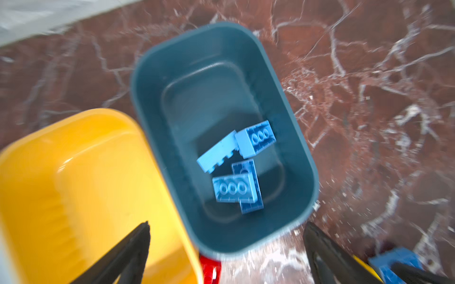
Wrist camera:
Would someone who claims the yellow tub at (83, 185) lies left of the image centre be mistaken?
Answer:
No.
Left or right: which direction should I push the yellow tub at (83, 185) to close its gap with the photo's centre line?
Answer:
Right.
